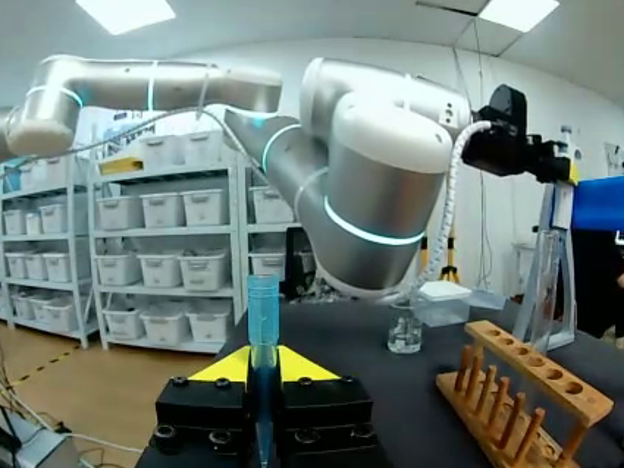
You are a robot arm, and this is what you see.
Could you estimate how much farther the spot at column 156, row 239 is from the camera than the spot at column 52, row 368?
The spot at column 156, row 239 is 2.8 feet farther back.

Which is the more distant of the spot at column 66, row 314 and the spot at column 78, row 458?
That would be the spot at column 66, row 314.

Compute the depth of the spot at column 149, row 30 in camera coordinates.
6.3 feet.

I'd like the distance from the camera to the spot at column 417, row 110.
The camera is 1.0 feet from the spot at column 417, row 110.

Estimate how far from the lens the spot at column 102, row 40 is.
Estimated at 6.0 feet.

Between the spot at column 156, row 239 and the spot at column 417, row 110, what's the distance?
It's about 8.0 feet.

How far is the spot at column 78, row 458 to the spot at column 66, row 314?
They're about 5.8 feet apart.

